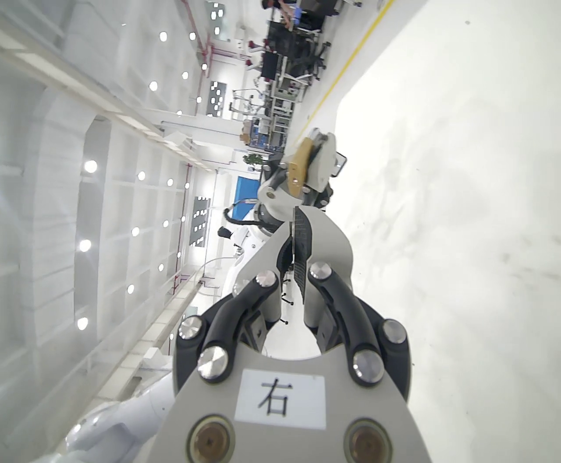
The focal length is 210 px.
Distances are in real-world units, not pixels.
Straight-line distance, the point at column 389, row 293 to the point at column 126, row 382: 6.25 meters.
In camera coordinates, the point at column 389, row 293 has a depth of 0.31 meters.
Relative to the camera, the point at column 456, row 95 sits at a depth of 0.23 meters.
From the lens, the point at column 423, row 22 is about 0.29 meters away.
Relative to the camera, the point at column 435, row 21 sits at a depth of 0.27 meters.
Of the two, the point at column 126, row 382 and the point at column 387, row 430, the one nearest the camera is the point at column 387, row 430.
